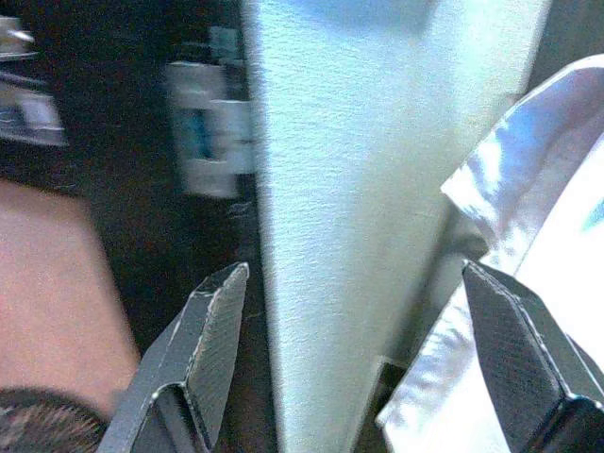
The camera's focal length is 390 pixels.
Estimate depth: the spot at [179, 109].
7.4 inches
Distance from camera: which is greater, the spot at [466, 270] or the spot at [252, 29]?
the spot at [252, 29]
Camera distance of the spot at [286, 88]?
8.5 inches
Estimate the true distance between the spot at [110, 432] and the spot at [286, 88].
7.5 inches
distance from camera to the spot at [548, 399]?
2.7 inches
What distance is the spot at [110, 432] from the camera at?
2.4 inches
